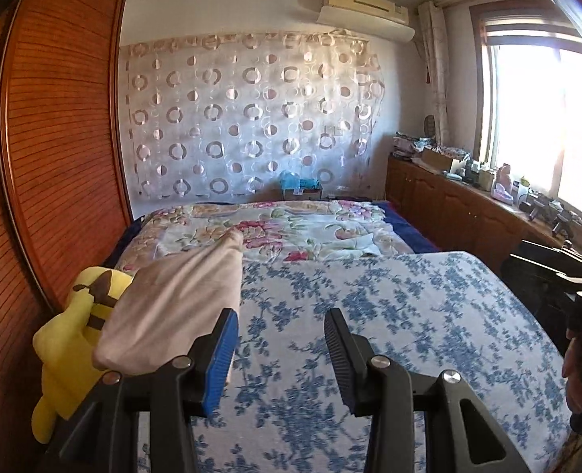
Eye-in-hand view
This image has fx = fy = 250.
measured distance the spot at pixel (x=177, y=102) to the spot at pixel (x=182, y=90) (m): 0.1
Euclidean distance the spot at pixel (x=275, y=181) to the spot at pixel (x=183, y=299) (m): 1.9
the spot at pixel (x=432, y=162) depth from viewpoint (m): 1.7
